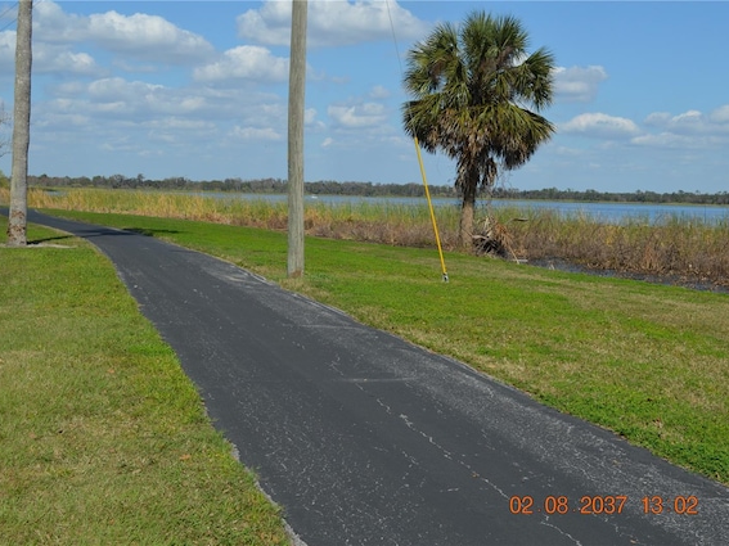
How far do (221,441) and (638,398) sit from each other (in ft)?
12.8

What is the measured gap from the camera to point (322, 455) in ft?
18.6

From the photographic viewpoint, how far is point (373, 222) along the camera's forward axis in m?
34.2

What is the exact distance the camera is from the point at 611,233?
28.2 meters

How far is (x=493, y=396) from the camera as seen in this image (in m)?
7.39

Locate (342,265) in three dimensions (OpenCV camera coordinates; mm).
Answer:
(-528, -186, 19015)

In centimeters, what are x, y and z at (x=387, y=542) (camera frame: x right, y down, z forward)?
(13, 149, 434)

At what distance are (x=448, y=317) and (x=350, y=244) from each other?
16.9 meters

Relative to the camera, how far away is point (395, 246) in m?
29.9

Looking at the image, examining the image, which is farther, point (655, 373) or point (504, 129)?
point (504, 129)

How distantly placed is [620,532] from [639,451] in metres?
1.51

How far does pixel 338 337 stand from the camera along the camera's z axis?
9937 millimetres

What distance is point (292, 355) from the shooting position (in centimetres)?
878

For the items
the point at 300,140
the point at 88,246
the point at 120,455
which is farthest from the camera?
the point at 88,246

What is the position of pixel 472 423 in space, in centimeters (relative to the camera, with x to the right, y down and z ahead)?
(89, 124, 652)

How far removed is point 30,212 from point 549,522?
40488mm

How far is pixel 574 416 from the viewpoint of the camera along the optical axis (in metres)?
6.83

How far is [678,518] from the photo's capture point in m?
4.80

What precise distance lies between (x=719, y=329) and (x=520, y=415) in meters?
6.36

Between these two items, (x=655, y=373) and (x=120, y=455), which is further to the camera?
(x=655, y=373)

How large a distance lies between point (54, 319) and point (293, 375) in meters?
3.85

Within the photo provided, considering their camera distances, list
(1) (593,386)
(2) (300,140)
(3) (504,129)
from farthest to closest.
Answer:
(3) (504,129)
(2) (300,140)
(1) (593,386)

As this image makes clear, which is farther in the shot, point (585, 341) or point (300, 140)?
point (300, 140)
